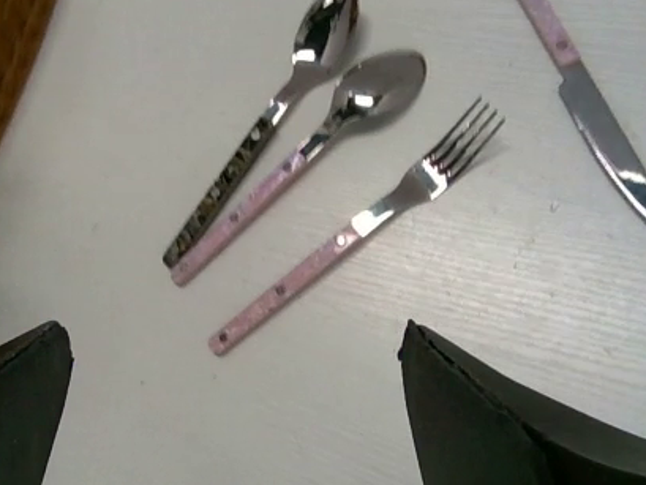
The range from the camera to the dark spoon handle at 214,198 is 400 mm.
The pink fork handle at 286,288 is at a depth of 373 mm.
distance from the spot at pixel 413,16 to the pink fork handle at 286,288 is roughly 192 mm
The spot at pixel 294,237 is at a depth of 386 mm.
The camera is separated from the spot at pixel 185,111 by 435 mm.
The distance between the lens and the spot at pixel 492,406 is 96 mm.
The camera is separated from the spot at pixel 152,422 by 376 mm.
